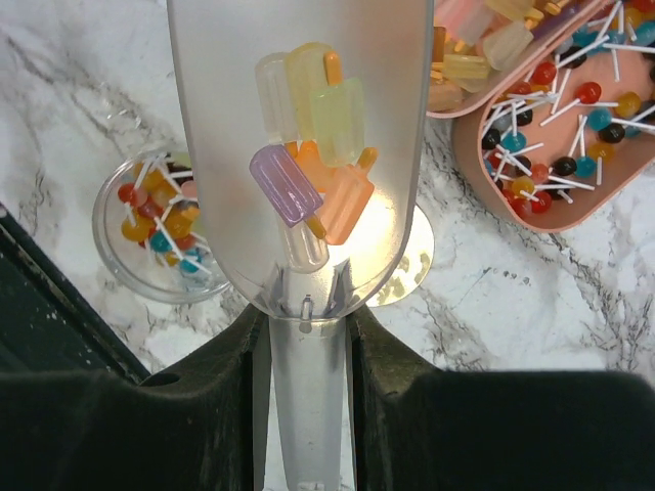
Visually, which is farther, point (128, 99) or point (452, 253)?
point (452, 253)

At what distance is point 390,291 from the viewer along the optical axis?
0.28 meters

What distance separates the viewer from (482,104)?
0.23m

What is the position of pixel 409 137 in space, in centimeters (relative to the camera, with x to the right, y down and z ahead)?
(2.1, -2.9, 10.5)

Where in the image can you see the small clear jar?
(154, 231)

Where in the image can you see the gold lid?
[407,261]

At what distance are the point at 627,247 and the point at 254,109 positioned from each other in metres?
0.33

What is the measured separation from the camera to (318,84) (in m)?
0.10

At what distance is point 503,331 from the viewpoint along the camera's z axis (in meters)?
0.32

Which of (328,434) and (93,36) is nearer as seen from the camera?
(328,434)

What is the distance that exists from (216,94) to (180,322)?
21.8cm

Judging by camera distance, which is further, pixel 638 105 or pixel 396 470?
pixel 638 105

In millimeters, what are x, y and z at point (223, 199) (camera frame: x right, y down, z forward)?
(-30, -14, 112)

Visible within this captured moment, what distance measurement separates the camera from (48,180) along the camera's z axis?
0.25 meters

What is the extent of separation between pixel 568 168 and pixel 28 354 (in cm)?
39.1

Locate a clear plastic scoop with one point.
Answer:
(215, 124)

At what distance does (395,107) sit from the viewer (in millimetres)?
102

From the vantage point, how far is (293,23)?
0.313 ft

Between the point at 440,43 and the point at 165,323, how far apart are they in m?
0.26

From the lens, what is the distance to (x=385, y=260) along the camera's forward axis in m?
0.12
